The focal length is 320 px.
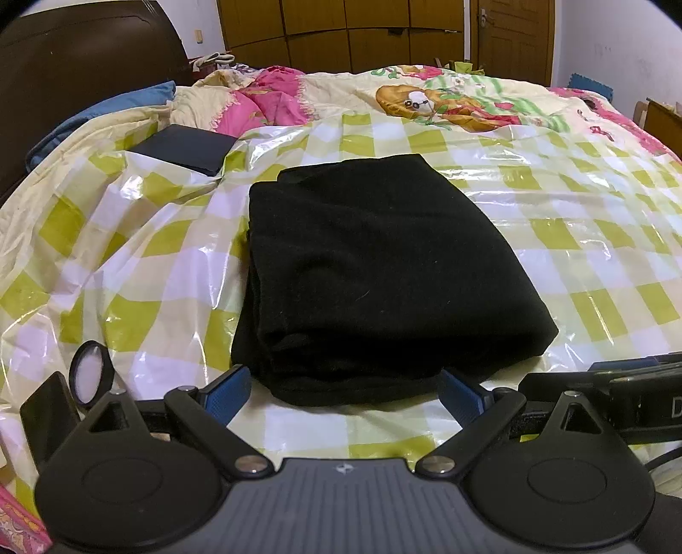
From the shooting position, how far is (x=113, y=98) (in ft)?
1.438

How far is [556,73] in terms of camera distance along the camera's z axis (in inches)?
77.78

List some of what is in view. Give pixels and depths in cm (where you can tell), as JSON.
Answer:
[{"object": "dark flat box", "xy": [187, 149], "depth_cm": 45.8}, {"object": "headboard", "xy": [76, 56]}, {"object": "checked plastic sheet", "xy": [141, 272], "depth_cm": 26.8}]

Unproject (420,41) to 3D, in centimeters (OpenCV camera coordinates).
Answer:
(54.2, -175.1, 162.7)

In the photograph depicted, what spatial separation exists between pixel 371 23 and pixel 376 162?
2.082 meters

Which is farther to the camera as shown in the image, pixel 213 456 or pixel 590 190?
pixel 590 190

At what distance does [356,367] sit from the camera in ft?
0.659

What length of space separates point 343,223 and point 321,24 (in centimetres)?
216.0

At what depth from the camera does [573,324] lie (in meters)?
0.230

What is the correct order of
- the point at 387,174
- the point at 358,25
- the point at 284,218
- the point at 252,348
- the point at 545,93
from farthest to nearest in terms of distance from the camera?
the point at 358,25, the point at 545,93, the point at 387,174, the point at 284,218, the point at 252,348

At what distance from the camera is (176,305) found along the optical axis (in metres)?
0.250

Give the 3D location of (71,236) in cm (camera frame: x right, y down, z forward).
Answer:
(-32.3, -7.0, 27.1)

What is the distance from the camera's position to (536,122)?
549 mm

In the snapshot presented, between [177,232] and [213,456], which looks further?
[177,232]

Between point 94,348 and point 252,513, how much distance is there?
0.277 metres

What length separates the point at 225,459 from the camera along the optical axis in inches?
2.37

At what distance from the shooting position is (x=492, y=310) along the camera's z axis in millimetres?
196

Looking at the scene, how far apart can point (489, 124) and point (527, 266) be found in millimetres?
452
